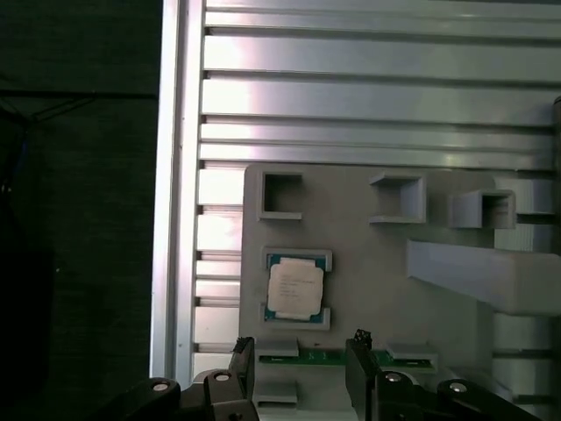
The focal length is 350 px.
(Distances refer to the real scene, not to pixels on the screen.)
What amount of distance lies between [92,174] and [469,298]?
117.3 centimetres

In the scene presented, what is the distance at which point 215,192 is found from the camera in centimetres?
30.3

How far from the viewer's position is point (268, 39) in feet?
1.005

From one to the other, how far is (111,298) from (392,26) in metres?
1.132

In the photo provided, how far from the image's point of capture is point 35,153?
1148mm

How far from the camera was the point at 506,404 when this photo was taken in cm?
10.4

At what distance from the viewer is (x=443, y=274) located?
0.772 feet

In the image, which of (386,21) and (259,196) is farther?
(386,21)

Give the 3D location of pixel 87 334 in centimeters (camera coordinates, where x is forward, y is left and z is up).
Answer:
(112.3, 62.7, -38.9)

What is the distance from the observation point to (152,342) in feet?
0.979

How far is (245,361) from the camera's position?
0.433 feet

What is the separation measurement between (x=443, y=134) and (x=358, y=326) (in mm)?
184

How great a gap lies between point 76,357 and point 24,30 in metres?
1.109

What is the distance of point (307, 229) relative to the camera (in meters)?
0.296

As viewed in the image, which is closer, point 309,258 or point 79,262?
point 309,258

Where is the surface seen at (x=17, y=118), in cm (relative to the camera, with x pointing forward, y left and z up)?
(100.0, 76.4, 28.1)

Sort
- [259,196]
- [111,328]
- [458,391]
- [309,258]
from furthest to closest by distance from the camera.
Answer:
1. [111,328]
2. [309,258]
3. [259,196]
4. [458,391]

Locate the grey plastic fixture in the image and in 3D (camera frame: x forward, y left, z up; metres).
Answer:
(368, 273), at (0.296, -0.076, -0.049)
